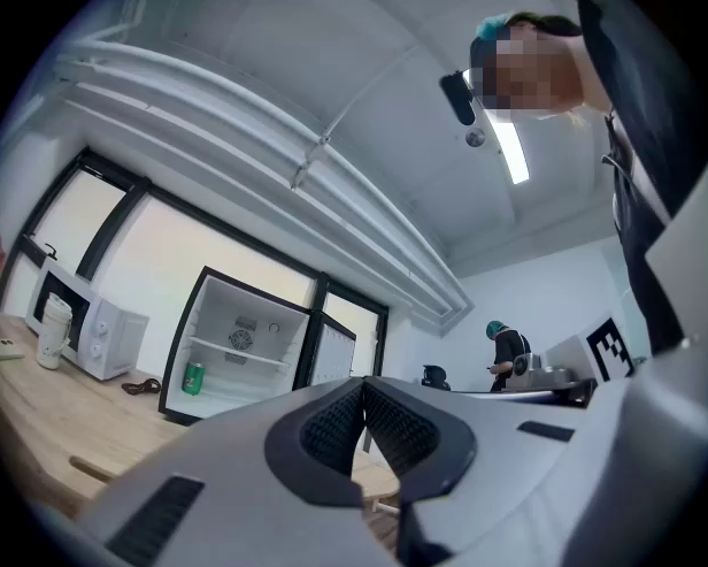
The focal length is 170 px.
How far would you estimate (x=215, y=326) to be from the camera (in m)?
0.572

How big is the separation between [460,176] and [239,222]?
2.439 metres

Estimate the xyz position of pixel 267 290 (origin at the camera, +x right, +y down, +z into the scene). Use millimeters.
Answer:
(-663, 52, 1244)

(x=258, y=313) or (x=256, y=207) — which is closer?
(x=258, y=313)

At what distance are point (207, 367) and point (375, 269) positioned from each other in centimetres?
144.3

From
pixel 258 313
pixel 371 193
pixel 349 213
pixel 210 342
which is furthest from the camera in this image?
pixel 349 213

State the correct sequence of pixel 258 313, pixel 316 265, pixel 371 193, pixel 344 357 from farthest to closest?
pixel 316 265, pixel 371 193, pixel 344 357, pixel 258 313

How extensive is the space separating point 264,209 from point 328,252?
55.2 cm

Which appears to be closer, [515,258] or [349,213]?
[349,213]

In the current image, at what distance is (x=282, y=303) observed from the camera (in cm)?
57.8

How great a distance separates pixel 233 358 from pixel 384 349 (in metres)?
1.533

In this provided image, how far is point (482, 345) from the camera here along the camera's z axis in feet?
5.913

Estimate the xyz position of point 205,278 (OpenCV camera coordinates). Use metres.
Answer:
(-0.453, -0.015, 0.435)

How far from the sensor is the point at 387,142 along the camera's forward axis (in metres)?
1.612

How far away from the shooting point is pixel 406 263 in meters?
1.575

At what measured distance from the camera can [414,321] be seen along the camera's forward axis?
75.20 inches

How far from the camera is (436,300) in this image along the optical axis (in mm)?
2145

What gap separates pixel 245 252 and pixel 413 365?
1.937m

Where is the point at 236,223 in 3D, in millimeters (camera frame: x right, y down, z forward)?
(-863, -439, 1096)

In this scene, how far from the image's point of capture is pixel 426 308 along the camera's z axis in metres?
2.200

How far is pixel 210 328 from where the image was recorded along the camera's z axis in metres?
0.558

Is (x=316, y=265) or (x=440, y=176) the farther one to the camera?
(x=440, y=176)

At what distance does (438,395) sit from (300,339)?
589 millimetres
